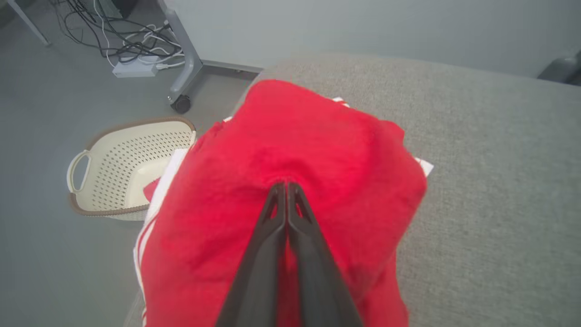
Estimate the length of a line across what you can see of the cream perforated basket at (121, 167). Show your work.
True span ≈ 26.4 cm
Edges: (90, 215), (153, 120)
Apparent span = √((153 − 90)² + (215 − 120)²) = 114 px
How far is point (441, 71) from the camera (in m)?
0.247
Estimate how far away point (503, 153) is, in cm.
18.2
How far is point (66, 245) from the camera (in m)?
0.598
